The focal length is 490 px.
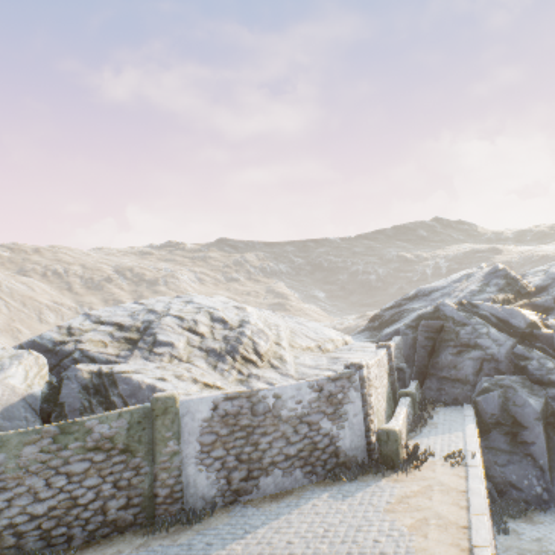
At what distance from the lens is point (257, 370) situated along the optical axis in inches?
870

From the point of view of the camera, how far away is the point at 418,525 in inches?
453

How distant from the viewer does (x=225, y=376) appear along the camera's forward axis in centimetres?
2116

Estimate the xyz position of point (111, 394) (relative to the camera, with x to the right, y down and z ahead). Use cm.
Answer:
(-503, 359, 1695)

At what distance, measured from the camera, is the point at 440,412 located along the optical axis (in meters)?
21.4

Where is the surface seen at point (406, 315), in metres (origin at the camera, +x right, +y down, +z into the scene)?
(9.02, 2.58, 32.86)

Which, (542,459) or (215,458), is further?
(542,459)

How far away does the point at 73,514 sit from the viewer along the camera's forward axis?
13.9 metres

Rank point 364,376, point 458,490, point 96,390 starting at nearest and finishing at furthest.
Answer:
point 458,490 → point 364,376 → point 96,390

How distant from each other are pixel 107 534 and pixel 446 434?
11284 mm

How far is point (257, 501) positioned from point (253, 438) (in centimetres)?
162

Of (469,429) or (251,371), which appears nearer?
(469,429)

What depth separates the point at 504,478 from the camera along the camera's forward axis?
62.7 ft

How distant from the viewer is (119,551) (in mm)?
13112

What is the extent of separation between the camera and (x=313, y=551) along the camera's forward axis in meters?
11.3

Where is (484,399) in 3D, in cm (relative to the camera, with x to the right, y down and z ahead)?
(890, 517, 2035)

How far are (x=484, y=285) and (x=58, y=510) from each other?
24736 millimetres

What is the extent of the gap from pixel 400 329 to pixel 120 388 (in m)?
16.2

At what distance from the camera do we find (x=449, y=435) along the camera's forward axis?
17.9 meters

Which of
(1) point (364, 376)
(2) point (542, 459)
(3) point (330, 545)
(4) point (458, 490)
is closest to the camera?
(3) point (330, 545)

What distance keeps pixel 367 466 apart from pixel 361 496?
2055 mm

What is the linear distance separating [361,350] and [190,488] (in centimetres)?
1413

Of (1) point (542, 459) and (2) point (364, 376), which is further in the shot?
(1) point (542, 459)
